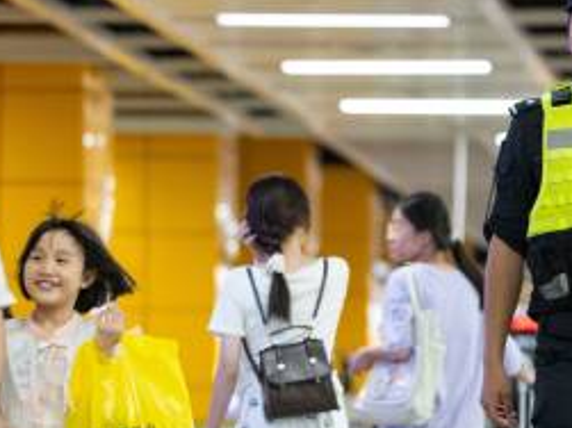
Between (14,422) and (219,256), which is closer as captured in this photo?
(14,422)

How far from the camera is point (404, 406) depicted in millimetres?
16931

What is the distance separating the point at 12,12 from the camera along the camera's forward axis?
1534 inches

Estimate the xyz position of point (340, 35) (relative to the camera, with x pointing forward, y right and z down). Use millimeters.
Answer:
(35317, 404, -1321)

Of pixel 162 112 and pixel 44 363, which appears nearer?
pixel 44 363

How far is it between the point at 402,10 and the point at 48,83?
9686 millimetres

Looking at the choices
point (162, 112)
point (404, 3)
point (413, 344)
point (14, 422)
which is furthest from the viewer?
point (162, 112)

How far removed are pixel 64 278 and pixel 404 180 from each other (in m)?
49.7

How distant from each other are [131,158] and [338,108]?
1007 centimetres

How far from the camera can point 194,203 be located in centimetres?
5227

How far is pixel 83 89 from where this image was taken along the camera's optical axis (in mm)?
42441

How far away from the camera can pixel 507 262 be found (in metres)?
11.8

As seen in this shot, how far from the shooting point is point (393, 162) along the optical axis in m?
57.4

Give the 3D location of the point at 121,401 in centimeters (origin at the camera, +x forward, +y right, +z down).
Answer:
(1125, -39, 44)

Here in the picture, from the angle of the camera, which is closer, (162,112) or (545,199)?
(545,199)

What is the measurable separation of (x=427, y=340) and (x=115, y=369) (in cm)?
595

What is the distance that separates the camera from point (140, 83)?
4743cm

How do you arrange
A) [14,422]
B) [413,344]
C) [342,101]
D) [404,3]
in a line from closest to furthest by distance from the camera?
[14,422]
[413,344]
[404,3]
[342,101]

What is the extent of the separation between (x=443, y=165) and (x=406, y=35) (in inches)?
892

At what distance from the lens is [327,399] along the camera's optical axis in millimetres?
14724

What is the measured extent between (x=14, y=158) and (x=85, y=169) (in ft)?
2.09

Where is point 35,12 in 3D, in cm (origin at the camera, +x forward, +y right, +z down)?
(3749, -196, -158)

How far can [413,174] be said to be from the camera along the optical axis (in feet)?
196
